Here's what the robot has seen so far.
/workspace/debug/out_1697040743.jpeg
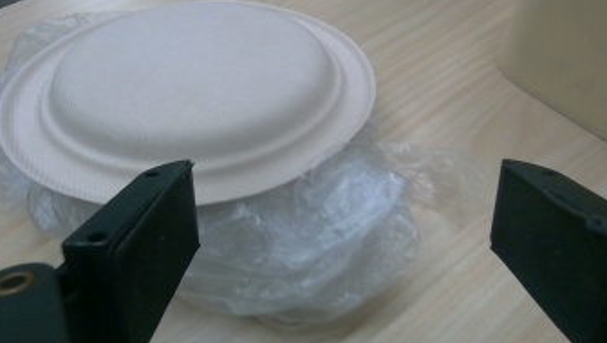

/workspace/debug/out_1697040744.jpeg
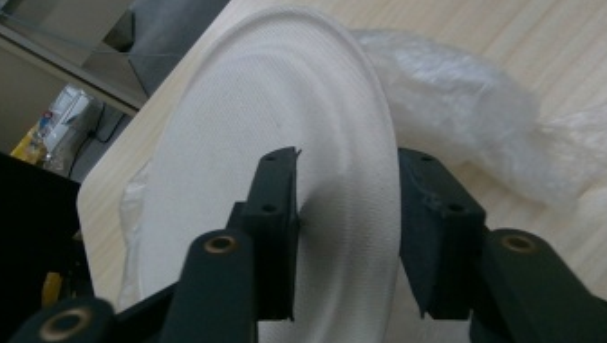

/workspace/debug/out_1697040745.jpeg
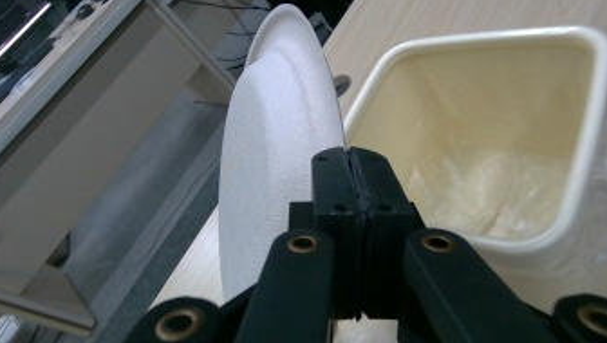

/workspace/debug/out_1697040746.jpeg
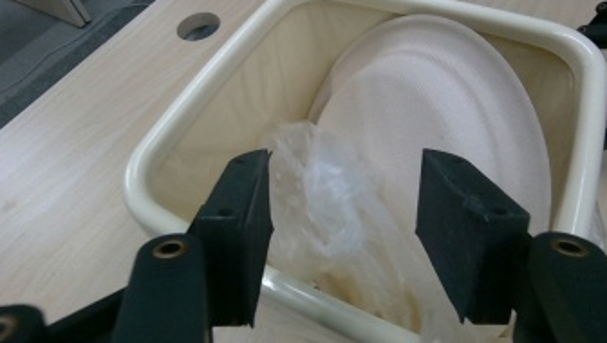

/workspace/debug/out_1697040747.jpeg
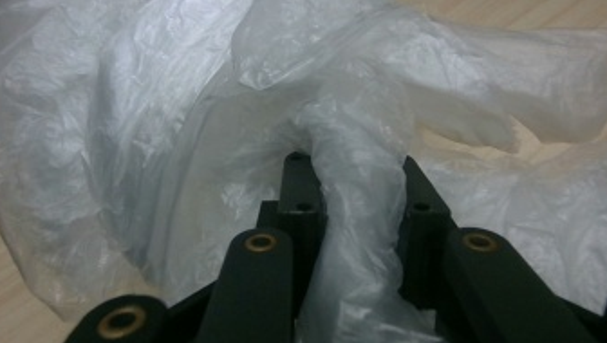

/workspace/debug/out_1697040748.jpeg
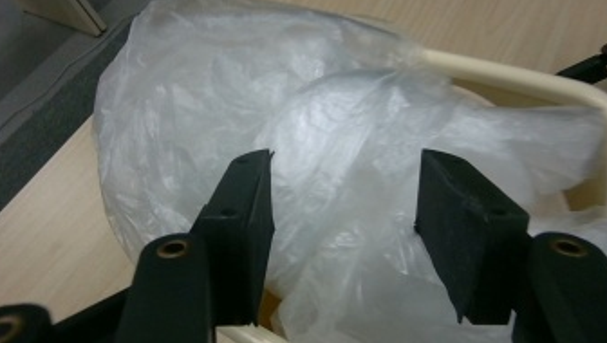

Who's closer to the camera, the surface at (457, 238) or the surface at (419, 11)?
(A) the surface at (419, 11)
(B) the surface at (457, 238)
(B) the surface at (457, 238)
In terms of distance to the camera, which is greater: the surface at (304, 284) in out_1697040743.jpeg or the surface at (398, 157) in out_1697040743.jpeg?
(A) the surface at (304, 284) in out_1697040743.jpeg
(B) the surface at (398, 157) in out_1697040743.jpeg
(B) the surface at (398, 157) in out_1697040743.jpeg
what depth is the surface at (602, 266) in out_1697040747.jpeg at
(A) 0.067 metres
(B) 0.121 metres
(B) 0.121 metres
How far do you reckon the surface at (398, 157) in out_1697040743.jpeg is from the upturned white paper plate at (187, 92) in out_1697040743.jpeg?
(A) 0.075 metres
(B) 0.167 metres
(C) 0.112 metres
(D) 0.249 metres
(C) 0.112 metres
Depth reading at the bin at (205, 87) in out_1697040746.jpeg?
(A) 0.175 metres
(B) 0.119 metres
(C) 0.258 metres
(A) 0.175 metres
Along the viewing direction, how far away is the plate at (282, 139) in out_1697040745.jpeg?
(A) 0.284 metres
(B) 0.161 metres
(B) 0.161 metres
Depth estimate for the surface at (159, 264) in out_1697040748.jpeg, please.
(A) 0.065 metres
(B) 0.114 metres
(A) 0.065 metres
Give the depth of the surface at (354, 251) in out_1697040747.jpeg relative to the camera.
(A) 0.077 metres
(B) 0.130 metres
(A) 0.077 metres
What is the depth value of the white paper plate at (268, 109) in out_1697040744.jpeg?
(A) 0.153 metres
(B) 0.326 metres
(A) 0.153 metres
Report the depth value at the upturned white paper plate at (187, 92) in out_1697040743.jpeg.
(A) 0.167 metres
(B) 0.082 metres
(A) 0.167 metres
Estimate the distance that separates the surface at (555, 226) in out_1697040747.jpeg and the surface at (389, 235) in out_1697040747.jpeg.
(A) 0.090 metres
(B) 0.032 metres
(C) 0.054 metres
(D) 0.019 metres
(A) 0.090 metres
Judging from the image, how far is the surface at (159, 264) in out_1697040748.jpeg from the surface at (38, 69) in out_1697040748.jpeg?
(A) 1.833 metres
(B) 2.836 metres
(A) 1.833 metres
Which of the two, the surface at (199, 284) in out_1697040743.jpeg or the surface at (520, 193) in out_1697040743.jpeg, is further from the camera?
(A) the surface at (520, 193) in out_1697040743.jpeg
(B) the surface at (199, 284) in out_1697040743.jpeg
(B) the surface at (199, 284) in out_1697040743.jpeg
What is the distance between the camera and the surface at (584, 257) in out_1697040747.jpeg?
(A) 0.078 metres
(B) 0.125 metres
(B) 0.125 metres
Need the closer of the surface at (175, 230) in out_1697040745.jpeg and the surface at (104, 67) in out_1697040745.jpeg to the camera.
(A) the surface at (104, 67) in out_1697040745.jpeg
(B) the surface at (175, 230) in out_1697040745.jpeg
(A) the surface at (104, 67) in out_1697040745.jpeg
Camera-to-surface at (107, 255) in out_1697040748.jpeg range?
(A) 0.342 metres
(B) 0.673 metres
(A) 0.342 metres
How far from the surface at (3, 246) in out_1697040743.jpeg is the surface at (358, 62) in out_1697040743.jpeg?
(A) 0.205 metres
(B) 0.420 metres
(A) 0.205 metres
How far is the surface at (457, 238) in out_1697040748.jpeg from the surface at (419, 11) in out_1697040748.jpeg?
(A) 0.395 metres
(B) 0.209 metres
(A) 0.395 metres
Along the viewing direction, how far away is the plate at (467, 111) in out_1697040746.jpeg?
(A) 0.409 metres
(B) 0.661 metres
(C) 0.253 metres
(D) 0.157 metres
(D) 0.157 metres
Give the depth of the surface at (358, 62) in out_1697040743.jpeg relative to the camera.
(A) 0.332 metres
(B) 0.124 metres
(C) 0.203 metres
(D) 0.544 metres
(C) 0.203 metres
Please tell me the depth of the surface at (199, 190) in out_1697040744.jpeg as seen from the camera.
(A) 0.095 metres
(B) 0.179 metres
(B) 0.179 metres
